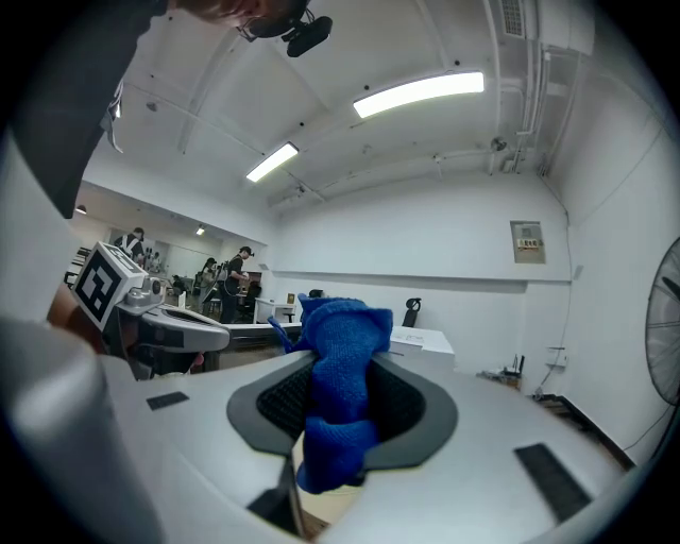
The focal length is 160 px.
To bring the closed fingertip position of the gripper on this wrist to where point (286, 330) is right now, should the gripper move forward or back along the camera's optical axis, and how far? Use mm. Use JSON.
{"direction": "forward", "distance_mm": 320}

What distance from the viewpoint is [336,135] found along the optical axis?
192.2 cm

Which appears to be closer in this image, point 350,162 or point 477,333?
point 477,333

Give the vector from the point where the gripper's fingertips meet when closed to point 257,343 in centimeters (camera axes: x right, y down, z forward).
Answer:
(-21.0, 13.0, 25.6)

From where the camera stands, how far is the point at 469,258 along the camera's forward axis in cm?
169.0

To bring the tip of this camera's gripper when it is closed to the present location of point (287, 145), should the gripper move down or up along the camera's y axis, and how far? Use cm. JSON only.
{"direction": "up", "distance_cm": 172.0}

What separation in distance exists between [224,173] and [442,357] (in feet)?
14.805

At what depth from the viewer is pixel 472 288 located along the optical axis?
166.2 centimetres

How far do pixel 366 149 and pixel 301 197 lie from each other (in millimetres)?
1768

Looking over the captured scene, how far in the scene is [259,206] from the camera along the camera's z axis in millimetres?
3708

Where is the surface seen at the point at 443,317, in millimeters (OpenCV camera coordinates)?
(1292, 575, 1820)

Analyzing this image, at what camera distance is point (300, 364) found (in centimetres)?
7.6

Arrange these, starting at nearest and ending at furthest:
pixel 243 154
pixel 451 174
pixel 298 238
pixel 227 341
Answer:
pixel 227 341 < pixel 451 174 < pixel 243 154 < pixel 298 238

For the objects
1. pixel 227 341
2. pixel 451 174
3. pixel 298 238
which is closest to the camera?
pixel 227 341

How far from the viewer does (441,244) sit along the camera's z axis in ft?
6.268

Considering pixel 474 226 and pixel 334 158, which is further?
pixel 334 158

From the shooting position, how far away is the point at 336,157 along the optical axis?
2360 millimetres

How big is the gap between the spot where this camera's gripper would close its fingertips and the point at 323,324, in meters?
0.020

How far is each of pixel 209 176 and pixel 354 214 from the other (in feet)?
10.910

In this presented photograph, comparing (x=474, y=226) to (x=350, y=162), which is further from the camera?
(x=350, y=162)

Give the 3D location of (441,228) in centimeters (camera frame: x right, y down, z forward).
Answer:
(133.6, -58.7, 193.2)

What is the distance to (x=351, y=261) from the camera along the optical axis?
2.704 metres

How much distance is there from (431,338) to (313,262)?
9.650 feet

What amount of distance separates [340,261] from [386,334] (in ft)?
8.983

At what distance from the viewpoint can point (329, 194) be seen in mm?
3145

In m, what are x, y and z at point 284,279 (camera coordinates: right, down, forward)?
(-1.456, 0.191, 3.867)

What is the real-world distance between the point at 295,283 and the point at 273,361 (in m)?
3.666
